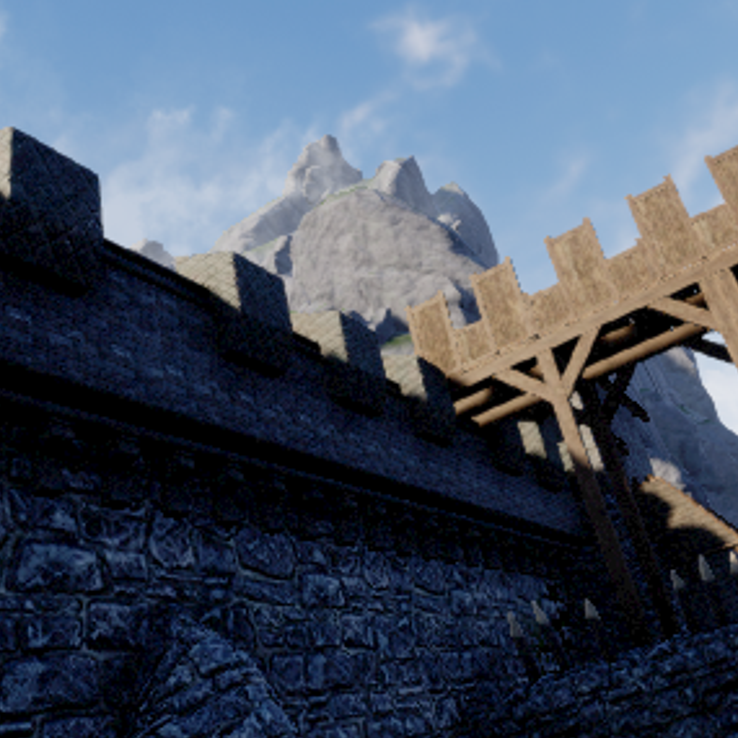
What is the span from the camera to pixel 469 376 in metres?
19.2

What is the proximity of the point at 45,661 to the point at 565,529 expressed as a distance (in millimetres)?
17323

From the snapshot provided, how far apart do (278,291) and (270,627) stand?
5.53 m

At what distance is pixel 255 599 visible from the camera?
1262cm

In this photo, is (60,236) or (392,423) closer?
(60,236)

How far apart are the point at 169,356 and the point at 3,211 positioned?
3.07 metres

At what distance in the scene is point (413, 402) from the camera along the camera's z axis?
18.3 m

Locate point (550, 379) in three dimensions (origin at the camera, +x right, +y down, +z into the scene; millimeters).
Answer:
(4076, 192, 18001)

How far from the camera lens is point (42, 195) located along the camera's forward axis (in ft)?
35.3

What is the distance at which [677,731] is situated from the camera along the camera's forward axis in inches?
545

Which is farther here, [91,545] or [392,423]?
[392,423]

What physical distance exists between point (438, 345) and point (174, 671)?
11.2 meters

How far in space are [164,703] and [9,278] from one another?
17.4 ft

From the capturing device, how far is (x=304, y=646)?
13114mm

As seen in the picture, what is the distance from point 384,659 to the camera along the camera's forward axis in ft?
48.3

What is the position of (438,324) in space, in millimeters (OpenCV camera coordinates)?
(1788, -1116, 20008)

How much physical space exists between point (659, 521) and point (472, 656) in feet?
38.4

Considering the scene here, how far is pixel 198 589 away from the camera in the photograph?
1176cm

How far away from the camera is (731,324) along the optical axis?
16.0 meters

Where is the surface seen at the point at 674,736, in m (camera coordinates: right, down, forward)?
(5.21, 6.17, 13.85)
